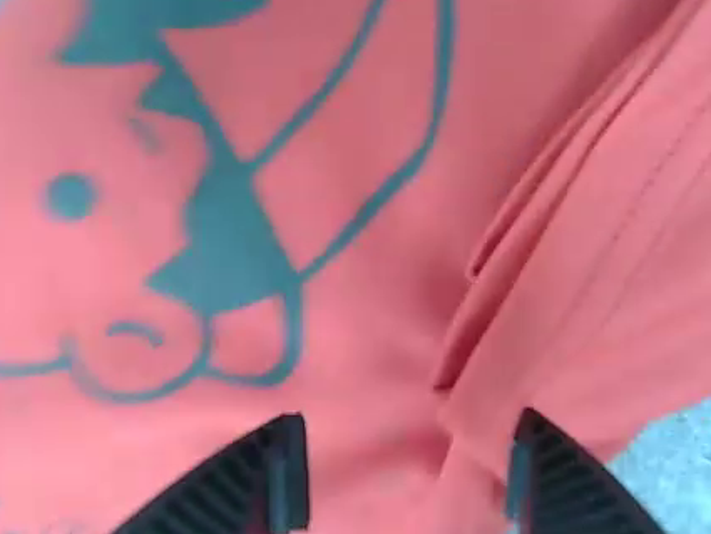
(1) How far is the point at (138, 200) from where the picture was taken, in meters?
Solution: 0.142 m
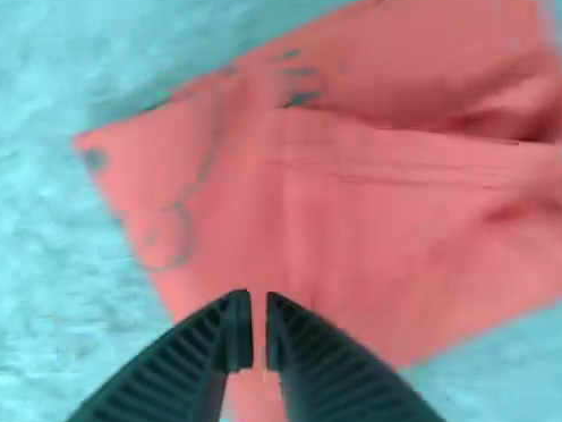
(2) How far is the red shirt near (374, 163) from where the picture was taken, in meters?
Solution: 0.200 m
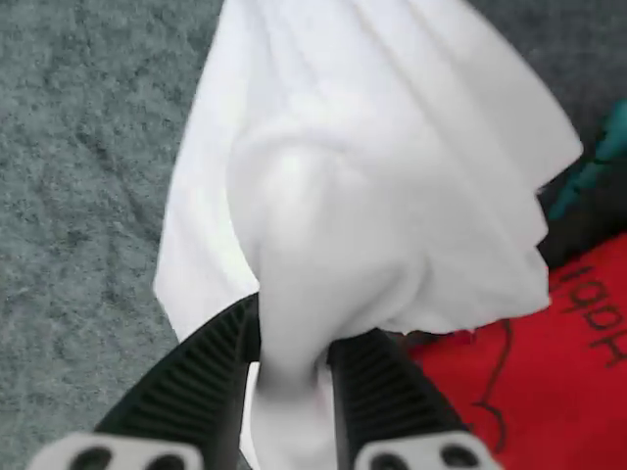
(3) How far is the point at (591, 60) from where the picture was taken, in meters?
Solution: 0.189 m
